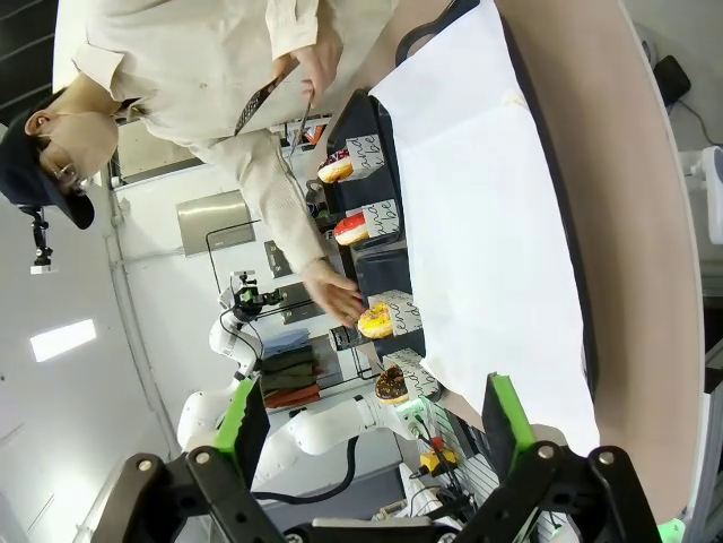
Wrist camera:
### Say the depth of point (218, 277). Use meters.
4.46 m

### in the picture how much farther away point (80, 329) is than point (408, 352)
Use meters.
2.44 m

### Could you estimate how far point (138, 273) is from the camera in meters?
4.19 m

### I want to know how far point (32, 353) is from the camera. Use meters.
2.41 m

### Where along the depth axis is point (189, 474), counting from the camera in meters?
0.09 m

### Does point (10, 329) fall at a range of less than 1 m from the camera? Return a boolean.
false

